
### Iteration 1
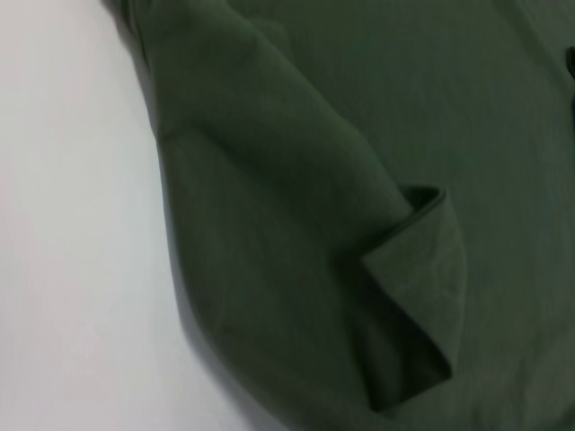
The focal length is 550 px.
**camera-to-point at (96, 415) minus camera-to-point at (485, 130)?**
approximately -6.5 inches

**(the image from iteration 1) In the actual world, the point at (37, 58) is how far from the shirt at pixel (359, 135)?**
approximately 4.8 inches


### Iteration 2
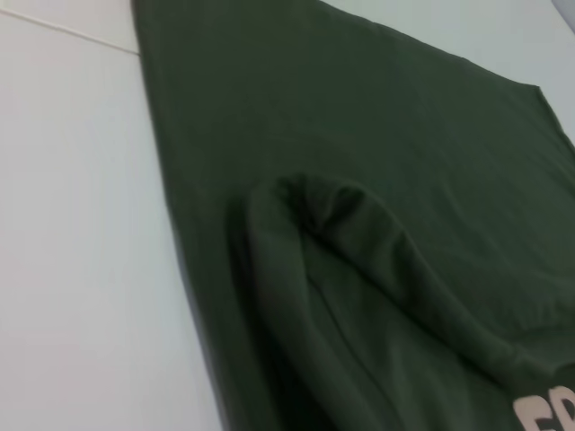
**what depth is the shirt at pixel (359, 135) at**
approximately 15.3 inches

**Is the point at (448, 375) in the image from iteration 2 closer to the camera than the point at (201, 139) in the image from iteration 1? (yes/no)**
no

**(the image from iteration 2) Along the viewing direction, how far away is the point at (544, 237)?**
approximately 17.8 inches


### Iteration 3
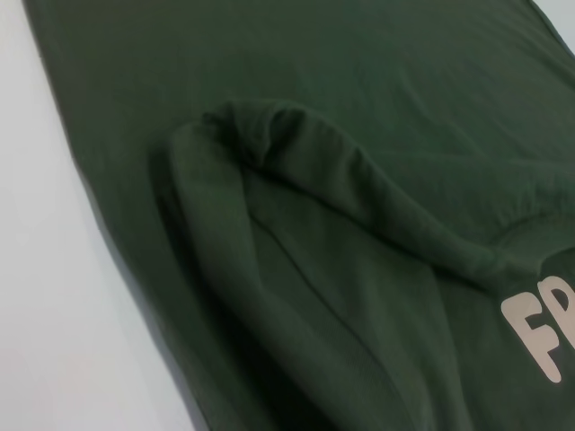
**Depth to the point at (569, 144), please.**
approximately 17.3 inches

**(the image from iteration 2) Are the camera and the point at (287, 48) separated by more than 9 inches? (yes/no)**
yes

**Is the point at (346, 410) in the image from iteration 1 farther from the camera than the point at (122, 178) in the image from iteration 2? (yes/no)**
no


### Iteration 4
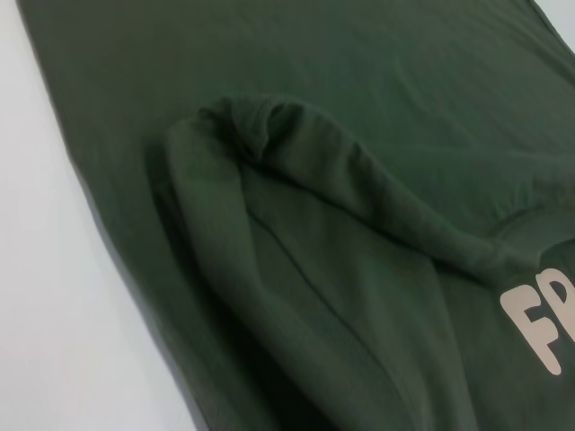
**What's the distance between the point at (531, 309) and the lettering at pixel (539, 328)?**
approximately 0.4 inches

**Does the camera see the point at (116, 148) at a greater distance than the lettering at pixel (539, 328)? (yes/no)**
no

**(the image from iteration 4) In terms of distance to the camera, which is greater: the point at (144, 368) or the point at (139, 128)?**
the point at (139, 128)

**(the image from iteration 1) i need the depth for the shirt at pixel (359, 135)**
approximately 8.6 inches

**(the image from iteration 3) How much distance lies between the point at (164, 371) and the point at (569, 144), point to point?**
approximately 15.0 inches

